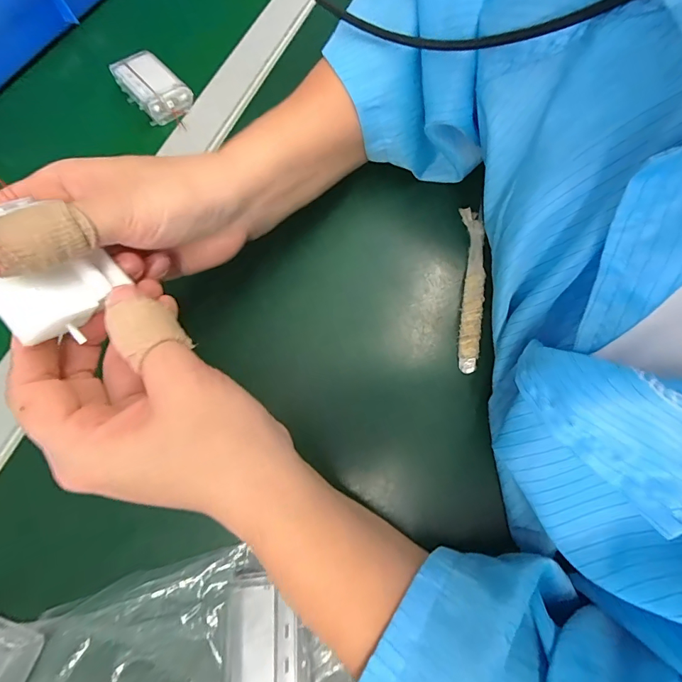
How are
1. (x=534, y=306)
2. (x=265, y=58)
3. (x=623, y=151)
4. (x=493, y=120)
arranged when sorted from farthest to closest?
(x=265, y=58) > (x=493, y=120) > (x=534, y=306) > (x=623, y=151)

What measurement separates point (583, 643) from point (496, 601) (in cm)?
4.2

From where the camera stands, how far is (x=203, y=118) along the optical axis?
31.9 centimetres

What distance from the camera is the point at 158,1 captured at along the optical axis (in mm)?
406

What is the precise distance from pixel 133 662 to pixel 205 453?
138 mm

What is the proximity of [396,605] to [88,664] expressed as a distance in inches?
6.36

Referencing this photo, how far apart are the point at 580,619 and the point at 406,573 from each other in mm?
82

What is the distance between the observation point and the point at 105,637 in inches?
9.12

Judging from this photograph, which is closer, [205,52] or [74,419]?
[74,419]

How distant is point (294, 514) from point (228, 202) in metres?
0.146

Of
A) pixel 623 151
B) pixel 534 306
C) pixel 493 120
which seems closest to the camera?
pixel 623 151

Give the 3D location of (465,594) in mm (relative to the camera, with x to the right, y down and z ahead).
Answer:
(52, 101, 176)

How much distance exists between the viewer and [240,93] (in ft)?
1.074

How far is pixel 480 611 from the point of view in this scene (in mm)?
169

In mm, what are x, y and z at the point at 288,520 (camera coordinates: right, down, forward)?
(-19, 69, 174)

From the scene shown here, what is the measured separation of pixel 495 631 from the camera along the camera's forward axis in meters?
0.165

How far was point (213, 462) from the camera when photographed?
6.58 inches

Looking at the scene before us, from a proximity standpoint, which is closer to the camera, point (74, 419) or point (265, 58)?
point (74, 419)

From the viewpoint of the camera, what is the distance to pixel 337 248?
0.320 meters

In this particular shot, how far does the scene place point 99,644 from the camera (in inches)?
9.09

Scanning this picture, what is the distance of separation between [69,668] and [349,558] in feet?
0.515

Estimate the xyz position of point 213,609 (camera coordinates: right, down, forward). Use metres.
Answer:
(-0.061, 0.130, 0.227)

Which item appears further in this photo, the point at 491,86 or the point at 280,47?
the point at 280,47
